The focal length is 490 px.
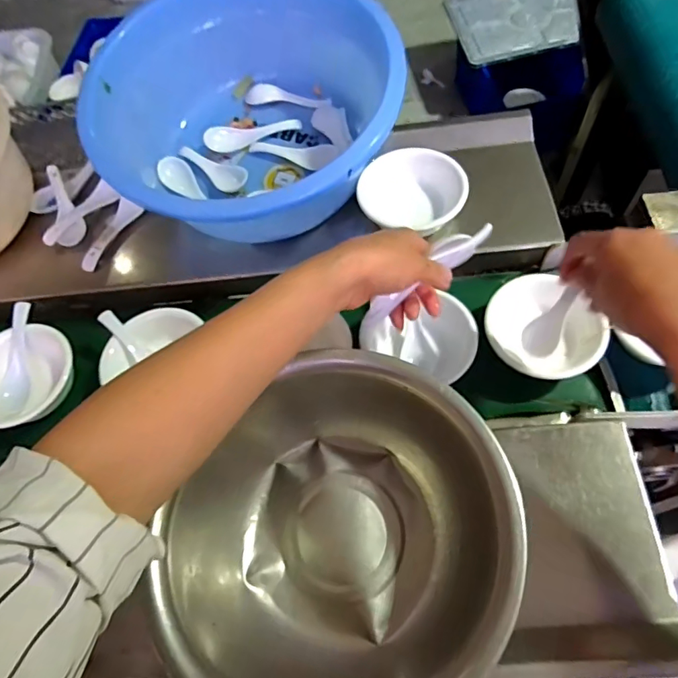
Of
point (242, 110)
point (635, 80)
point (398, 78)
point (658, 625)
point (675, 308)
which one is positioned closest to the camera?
point (675, 308)

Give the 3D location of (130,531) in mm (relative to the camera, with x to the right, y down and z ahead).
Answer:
(-106, 98, 249)

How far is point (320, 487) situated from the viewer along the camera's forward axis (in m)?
0.423

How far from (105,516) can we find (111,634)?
229mm

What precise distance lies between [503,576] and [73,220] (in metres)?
0.592

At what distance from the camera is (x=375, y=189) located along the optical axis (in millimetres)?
535

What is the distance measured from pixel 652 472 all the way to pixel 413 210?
1.195 ft

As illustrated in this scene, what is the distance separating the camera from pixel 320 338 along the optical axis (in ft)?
1.583

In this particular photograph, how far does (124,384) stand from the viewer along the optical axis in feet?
0.922

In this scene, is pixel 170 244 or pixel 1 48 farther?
pixel 1 48

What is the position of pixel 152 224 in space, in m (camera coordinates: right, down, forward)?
(-0.218, -0.133, 0.587)

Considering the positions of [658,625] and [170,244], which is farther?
[170,244]

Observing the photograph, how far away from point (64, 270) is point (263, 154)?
0.276 m

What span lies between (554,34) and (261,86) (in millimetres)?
1541

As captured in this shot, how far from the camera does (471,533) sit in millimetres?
344

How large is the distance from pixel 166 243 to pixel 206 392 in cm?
35.8

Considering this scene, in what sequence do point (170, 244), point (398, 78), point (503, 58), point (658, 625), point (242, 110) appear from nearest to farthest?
point (658, 625) < point (398, 78) < point (170, 244) < point (242, 110) < point (503, 58)

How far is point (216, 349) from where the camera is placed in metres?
0.299

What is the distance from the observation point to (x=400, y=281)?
0.365 m

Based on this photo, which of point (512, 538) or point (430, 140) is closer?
point (512, 538)

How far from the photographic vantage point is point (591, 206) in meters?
0.584

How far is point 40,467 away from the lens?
244 mm

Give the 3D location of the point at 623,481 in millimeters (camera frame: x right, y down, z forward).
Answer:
(241, 121, 402)
